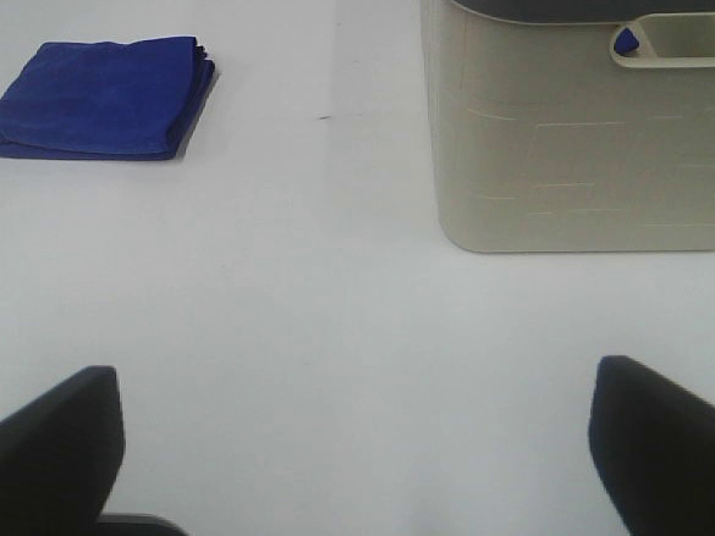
How far away from the viewer does pixel 159,131 sit? Tell me briefly.

Approximately 50.9 centimetres.

Which is nearer in depth, pixel 642,103 or pixel 269,385? Answer in a sentence.

Pretty sure it's pixel 642,103.

How far back from the lens is pixel 670,29? Tell me briefly.

49.0 centimetres, roughly.

Depth reading at pixel 654,310? Tell me briefly.

Looks like 41.4 centimetres.

For this image, is the camera closer to pixel 72,21 or not, when compared with pixel 560,255?

No.

What's the length of the vector from pixel 642,103 to pixel 72,21? Tell me briefly.

Around 61.5 centimetres.

